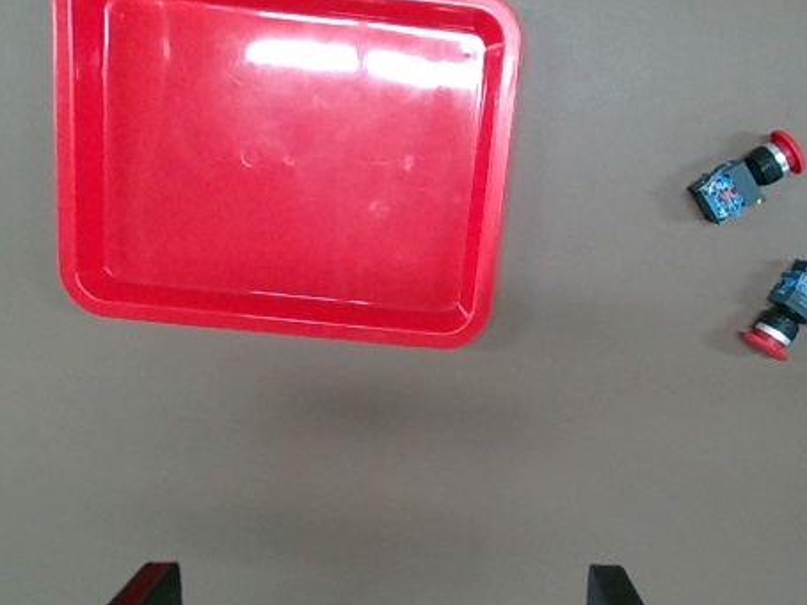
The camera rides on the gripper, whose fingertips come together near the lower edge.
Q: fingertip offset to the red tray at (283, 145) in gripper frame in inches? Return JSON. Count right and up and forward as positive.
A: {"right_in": -4.1, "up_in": 6.4, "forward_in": 15.0}
